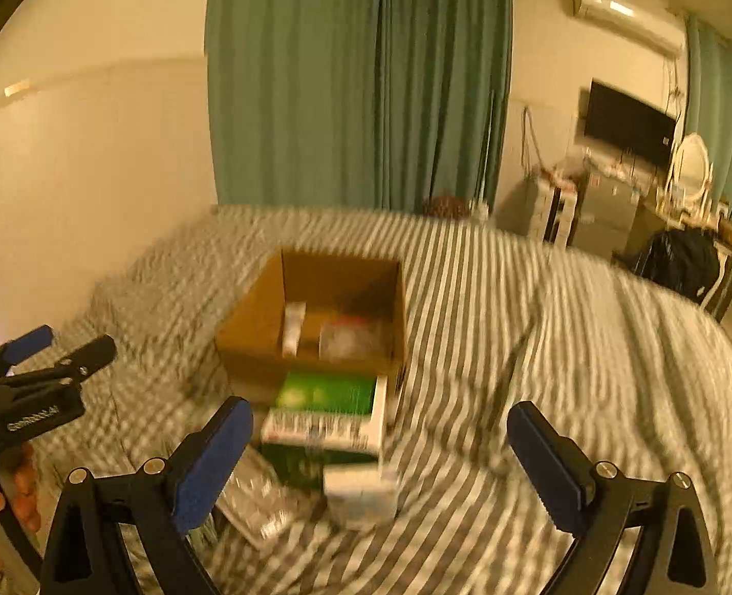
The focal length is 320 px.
### Judge whether the point seen at (x=364, y=494) lies more than 30 cm away from the camera. (Y/N)
N

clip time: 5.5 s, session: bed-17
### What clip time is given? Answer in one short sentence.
The clip time is 5.5 s.

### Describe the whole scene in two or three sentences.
A black gripper with blue pads reaches over a bed covered in striped fabric, where a cardboard box, a green-and-white carton and a few small packages are sitting. Green curtains hang behind the bed. On the right side of the room there are a dark screen on the wall, an air conditioner and an oval mirror.

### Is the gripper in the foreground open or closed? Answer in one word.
Open

### Say the depth of the surface at (x=409, y=252). Give it in centimetres. Round it.
62

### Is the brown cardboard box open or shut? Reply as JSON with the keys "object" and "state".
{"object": "brown cardboard box", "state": "open"}

